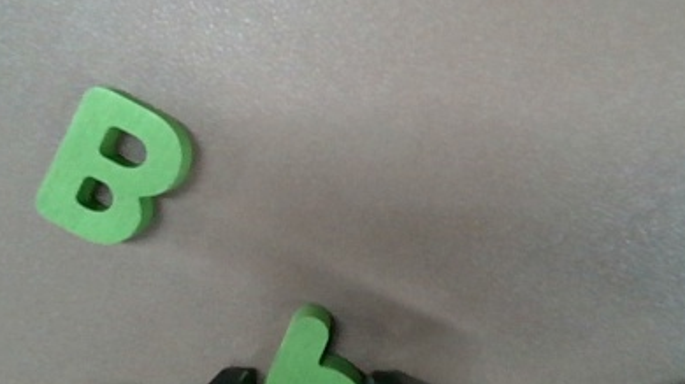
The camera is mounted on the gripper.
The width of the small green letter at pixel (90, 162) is 23 millimetres.
